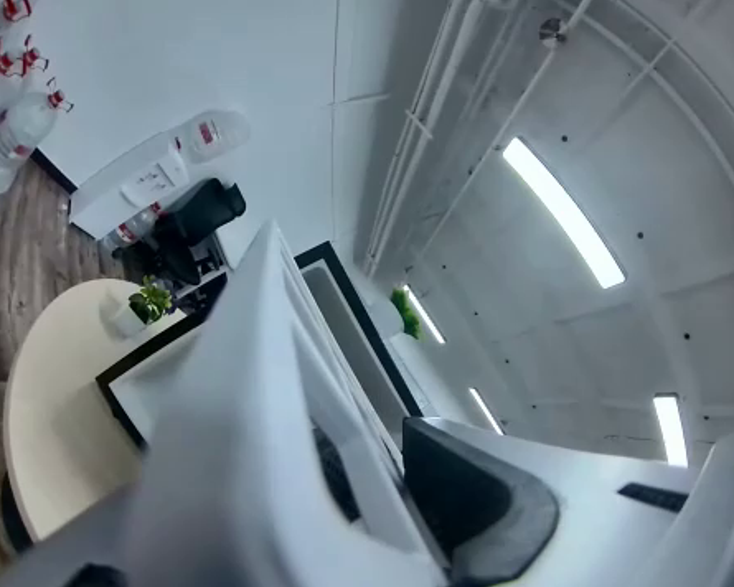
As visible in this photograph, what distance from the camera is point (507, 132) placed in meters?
1.619

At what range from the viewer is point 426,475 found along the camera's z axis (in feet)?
0.253

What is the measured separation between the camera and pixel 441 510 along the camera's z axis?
0.067 meters

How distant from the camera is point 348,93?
6.012ft

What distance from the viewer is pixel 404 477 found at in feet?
0.291

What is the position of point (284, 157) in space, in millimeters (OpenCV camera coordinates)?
(-753, -1234, 2061)

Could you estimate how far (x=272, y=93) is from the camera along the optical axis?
4.891 ft

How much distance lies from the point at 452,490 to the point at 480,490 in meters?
0.013

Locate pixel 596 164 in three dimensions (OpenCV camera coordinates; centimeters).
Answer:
(150.8, -88.5, 117.7)

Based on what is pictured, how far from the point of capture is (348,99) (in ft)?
6.166

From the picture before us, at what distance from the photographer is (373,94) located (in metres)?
1.954

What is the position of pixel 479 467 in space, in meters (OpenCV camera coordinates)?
(0.031, 0.049, 0.057)

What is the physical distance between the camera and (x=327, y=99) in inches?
70.21

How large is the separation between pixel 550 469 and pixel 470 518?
0.028m
